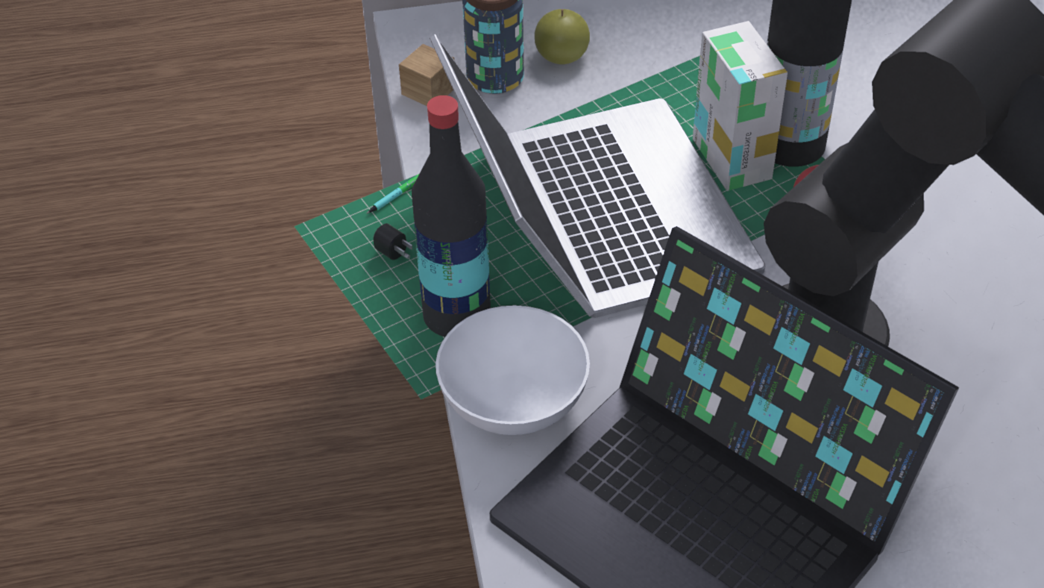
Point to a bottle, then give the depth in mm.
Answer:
(450, 226), 1540 mm

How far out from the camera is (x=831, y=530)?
1.479m

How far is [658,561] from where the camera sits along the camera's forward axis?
145.7 centimetres

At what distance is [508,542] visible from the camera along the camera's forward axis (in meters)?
1.489

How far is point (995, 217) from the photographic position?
1783mm

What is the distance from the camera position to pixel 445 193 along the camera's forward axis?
4.988 ft

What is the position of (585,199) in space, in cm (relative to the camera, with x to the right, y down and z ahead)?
(7.5, -11.1, 179.4)

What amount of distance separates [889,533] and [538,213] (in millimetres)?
520

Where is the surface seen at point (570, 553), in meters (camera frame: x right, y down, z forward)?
(0.047, 0.250, 1.465)

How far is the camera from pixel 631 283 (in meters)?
1.702

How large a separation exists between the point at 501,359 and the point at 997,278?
57.2 cm

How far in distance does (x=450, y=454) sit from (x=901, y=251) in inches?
37.04

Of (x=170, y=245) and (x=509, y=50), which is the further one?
(x=170, y=245)

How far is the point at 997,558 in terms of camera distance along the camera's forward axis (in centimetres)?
146.8

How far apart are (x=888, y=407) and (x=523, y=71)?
751 mm

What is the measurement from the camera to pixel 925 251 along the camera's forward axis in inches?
68.80

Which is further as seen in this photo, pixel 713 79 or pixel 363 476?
pixel 363 476

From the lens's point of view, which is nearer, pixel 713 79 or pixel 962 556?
pixel 962 556

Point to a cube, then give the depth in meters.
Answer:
(423, 75), 1.896 meters
